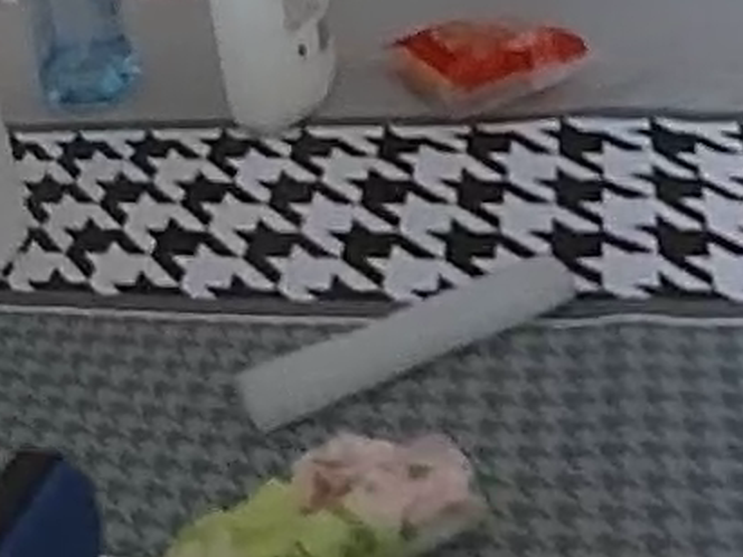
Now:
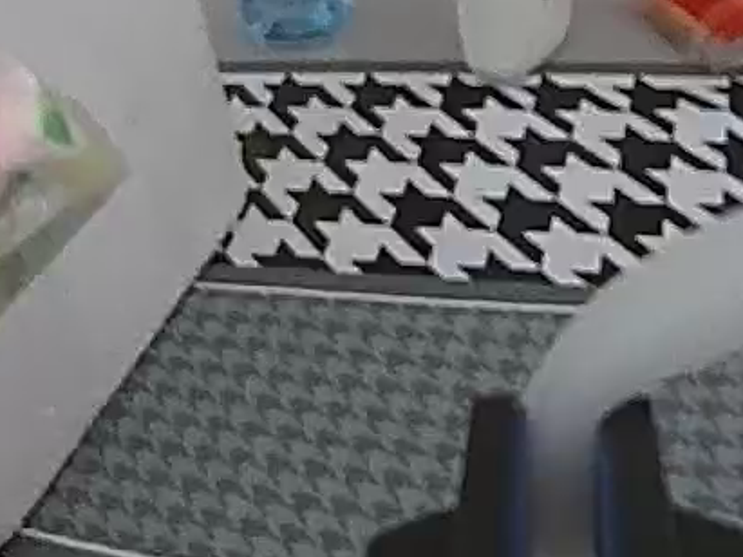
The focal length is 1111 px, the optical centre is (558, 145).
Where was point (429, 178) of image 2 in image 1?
[189, 215]
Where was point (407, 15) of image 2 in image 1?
[189, 81]
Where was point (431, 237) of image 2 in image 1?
[184, 264]
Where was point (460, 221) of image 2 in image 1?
[211, 250]
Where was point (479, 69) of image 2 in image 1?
[245, 124]
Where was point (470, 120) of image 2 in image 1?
[232, 167]
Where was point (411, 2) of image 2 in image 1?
[193, 70]
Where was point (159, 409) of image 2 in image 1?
out of view
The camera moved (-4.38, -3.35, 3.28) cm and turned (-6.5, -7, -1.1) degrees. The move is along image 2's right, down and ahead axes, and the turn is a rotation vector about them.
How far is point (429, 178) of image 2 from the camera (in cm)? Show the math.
Same point in image 1: (189, 215)
Lens distortion: too large to triangulate
Depth by eye ≈ 38.4 cm
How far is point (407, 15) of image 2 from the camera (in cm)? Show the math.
Same point in image 1: (189, 81)
Lens distortion: too large to triangulate
Depth by eye ≈ 47.9 cm
